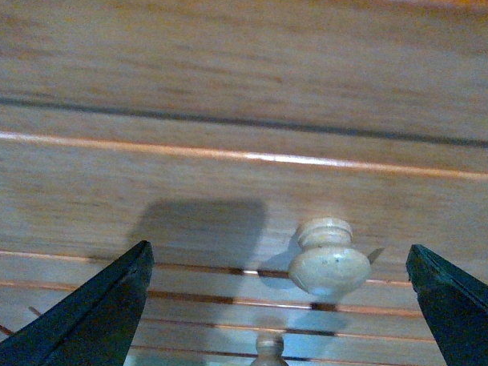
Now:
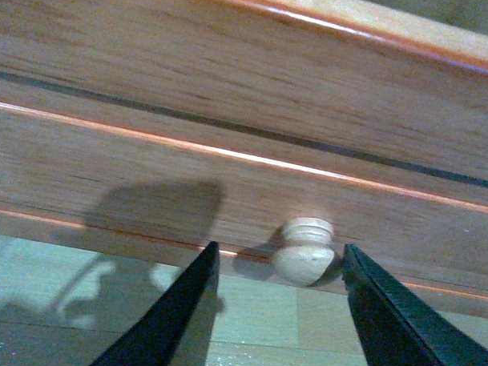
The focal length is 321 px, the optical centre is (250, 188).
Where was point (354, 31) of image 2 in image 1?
moved
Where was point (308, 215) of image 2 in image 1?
moved
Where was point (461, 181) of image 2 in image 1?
moved
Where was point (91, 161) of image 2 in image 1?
moved
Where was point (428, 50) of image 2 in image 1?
moved
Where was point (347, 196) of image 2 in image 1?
moved
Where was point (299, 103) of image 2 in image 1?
moved
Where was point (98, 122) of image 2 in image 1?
moved
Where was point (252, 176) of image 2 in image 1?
moved
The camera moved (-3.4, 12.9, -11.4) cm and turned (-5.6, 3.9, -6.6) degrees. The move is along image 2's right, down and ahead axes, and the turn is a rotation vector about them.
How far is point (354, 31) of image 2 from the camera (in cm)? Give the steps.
Match in image 1: it moved, so can't triangulate
Depth ≈ 5.3 cm
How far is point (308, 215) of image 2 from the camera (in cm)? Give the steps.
Match in image 1: it moved, so can't triangulate
Depth ≈ 9.8 cm
